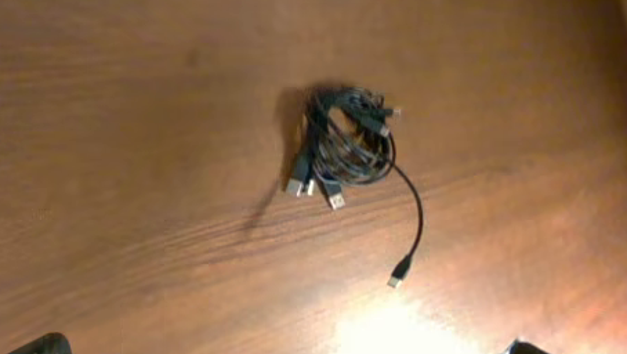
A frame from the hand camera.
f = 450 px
What depth would a depth sensor at the camera report for the spot at pixel (x=388, y=73)?
Answer:
~0.507 m
What depth would a depth sensor at the camera report for the spot at pixel (x=304, y=111)?
Answer:
~0.440 m
What depth would a depth sensor at the camera report for the spot at pixel (x=601, y=351)?
Answer:
~0.633 m
What depth would a depth sensor at the camera report for the spot at pixel (x=80, y=6)?
Answer:
~0.350 m
What depth would a depth sensor at the camera report for the spot at pixel (x=518, y=292)?
Answer:
~0.561 m
What depth would a depth sensor at the camera report for the spot at pixel (x=166, y=242)?
Answer:
~0.351 m
Compute the depth of the spot at pixel (x=192, y=303) in camera coordinates.
Answer:
~0.354 m
